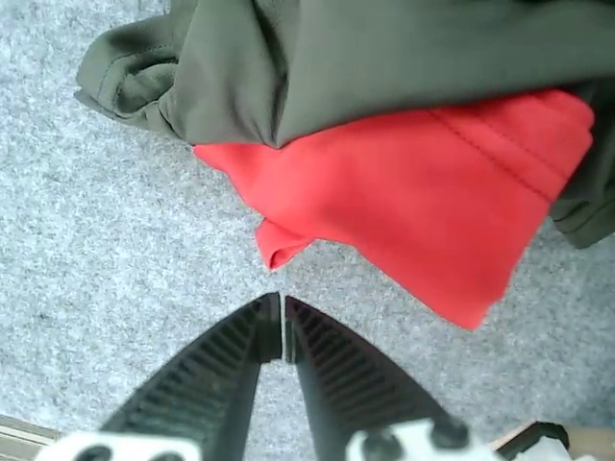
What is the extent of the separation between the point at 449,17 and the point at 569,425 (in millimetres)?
216

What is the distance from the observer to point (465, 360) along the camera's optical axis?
22.5cm

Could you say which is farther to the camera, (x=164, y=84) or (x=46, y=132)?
(x=46, y=132)

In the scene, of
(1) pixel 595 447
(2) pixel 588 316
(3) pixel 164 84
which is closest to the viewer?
(3) pixel 164 84

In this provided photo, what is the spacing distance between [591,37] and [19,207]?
0.254m

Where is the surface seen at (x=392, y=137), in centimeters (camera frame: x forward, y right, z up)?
(12.9, 2.6, 2.8)

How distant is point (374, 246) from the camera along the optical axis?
150 mm

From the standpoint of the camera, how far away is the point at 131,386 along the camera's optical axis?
25.3cm

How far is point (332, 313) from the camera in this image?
226mm

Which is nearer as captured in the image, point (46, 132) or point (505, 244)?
point (505, 244)

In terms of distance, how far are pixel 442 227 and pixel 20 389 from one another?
10.56 inches

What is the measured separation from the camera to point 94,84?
0.168 meters

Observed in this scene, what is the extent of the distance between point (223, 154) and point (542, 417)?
0.208 meters

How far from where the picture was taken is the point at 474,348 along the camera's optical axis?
0.222m

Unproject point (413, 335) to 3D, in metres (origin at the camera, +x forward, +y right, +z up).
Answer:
(0.224, 0.056, -0.054)

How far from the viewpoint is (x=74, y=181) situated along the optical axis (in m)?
0.220

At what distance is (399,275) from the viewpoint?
153mm

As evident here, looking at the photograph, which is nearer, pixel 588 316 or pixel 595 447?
pixel 588 316

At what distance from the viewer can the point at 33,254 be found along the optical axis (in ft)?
0.770

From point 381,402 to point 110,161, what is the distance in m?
0.183

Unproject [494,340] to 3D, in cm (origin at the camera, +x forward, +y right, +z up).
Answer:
(21.9, 9.5, -5.5)

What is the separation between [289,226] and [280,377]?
0.107m

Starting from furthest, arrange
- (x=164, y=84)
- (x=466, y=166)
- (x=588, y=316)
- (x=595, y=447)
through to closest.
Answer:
(x=595, y=447) → (x=588, y=316) → (x=164, y=84) → (x=466, y=166)
